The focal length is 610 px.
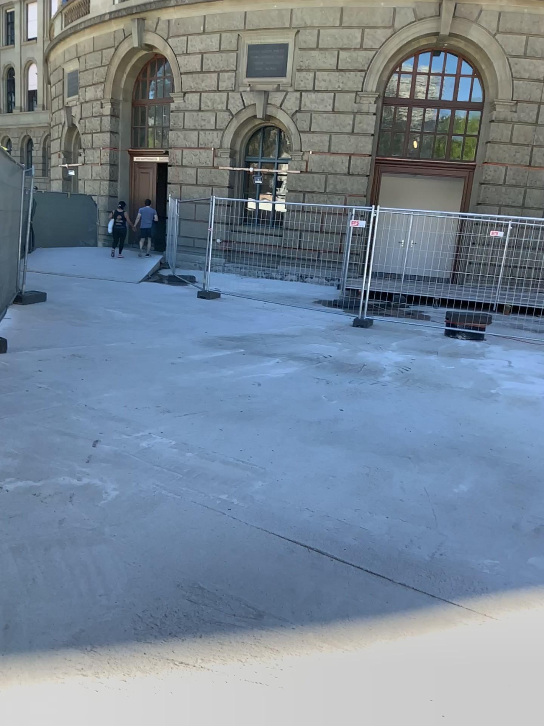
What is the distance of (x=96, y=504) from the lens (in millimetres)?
2906

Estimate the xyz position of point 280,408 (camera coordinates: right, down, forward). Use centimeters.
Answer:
(6, 37, 478)

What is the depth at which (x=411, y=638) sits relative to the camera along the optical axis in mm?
2160

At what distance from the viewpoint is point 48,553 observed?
2.46 meters

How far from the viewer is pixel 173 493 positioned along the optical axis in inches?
122

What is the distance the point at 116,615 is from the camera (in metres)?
2.12

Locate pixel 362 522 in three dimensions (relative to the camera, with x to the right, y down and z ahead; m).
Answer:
(0.44, 0.79, 3.00)

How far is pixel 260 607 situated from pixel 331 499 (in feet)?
3.48

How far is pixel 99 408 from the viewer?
4367mm

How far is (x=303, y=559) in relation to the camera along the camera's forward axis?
259cm

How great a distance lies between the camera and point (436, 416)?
4.95 m

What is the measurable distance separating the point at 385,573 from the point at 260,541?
0.55 m

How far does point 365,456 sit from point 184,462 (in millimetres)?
1179

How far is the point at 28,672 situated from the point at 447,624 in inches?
57.2

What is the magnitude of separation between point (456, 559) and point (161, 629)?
1375 mm

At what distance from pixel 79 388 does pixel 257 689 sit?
3.37 metres

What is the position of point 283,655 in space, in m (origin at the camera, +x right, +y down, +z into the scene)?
(0.03, 0.97, 2.01)

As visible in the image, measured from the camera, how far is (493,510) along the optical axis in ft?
10.8
